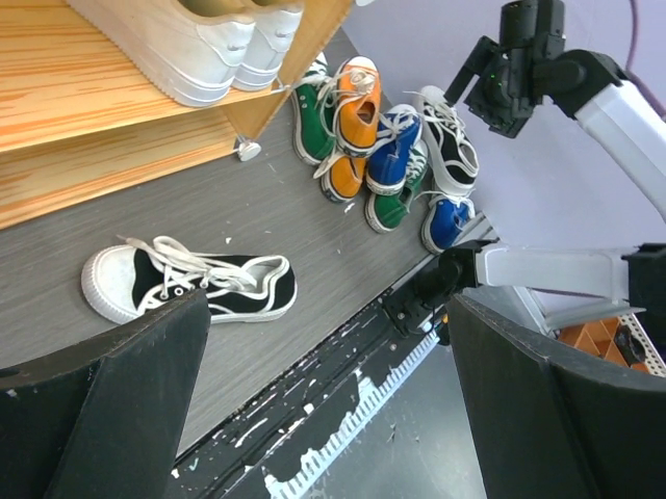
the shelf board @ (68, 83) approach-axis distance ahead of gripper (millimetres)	264
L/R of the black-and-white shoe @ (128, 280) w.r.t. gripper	left
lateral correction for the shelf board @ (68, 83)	left
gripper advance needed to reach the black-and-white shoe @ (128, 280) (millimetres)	171
